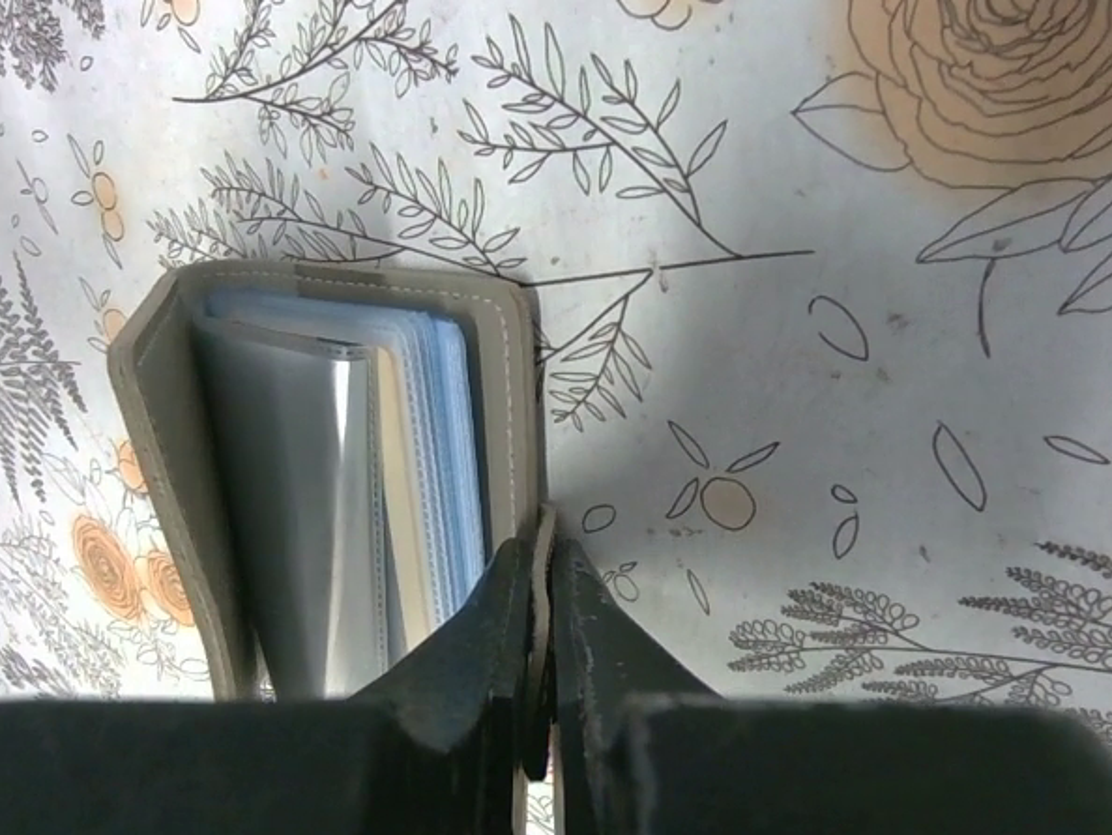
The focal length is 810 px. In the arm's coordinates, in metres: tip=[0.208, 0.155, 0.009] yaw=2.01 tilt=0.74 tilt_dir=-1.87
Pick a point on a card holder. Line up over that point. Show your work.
Card holder: at (156, 379)
Where the gripper would land: (561, 543)
Offset right in the picture: about -0.079 m
Offset up in the picture: about 0.027 m
Picture right, in the arm's axes = (cos(yaw), sin(yaw)) = (cos(2.01), sin(2.01)) = (-0.425, 0.905)
Picture up, in the arm's axes = (-sin(yaw), cos(yaw)) = (-0.905, -0.425)
Move = offset right * picture right + offset up * picture up = -0.079 * (-0.425, 0.905) + 0.027 * (-0.905, -0.425) = (0.009, -0.083) m
Goal = tip + move = (0.208, 0.155) + (0.009, -0.083) = (0.217, 0.072) m
Length of the move = sqrt(0.009^2 + (-0.083)^2) = 0.083 m
Lined up before the move (within 0.02 m)? 0.083 >= 0.02, so no
